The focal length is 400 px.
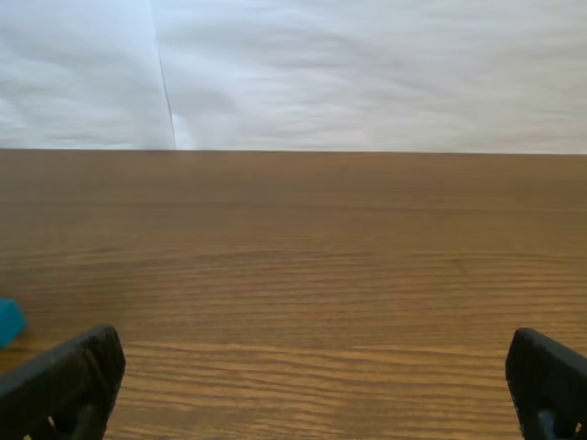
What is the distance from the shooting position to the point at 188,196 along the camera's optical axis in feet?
1.714

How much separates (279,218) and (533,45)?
1.373ft

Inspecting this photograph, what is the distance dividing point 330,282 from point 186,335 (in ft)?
0.445

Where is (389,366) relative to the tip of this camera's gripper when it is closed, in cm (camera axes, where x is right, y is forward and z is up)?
(6.7, 19.7, -7.8)

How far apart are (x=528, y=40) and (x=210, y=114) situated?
45.9 cm

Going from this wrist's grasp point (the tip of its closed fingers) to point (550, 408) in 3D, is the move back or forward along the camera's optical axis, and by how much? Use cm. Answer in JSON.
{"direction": "back", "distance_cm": 1.8}

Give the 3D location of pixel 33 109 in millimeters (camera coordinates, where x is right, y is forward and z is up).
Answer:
(-399, 634, 171)

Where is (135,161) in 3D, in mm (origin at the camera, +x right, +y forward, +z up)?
(-239, 618, 88)

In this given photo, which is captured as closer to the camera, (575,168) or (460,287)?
(460,287)

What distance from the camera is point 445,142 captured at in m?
0.612

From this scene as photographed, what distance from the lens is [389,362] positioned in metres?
0.298

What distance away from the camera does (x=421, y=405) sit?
0.878 feet

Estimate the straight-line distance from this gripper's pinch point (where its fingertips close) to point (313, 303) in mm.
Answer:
258

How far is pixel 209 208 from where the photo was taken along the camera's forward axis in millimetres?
497

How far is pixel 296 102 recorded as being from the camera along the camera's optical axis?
0.596 metres

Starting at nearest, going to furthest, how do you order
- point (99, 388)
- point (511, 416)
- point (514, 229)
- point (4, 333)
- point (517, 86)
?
point (99, 388)
point (511, 416)
point (4, 333)
point (514, 229)
point (517, 86)

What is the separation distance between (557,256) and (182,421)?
0.384 metres

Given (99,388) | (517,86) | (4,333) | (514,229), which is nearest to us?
(99,388)

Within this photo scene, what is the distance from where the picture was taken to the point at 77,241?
44.3cm

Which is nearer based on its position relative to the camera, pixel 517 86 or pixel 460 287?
pixel 460 287

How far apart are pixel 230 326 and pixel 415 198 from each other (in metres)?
0.295

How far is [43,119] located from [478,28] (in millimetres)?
655

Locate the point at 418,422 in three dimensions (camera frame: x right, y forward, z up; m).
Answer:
(0.083, 0.257, -0.133)

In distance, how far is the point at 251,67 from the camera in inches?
22.56

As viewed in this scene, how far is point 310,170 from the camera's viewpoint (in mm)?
583

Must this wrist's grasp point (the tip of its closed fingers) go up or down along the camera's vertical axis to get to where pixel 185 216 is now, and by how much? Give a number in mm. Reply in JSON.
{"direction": "up", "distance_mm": 35}
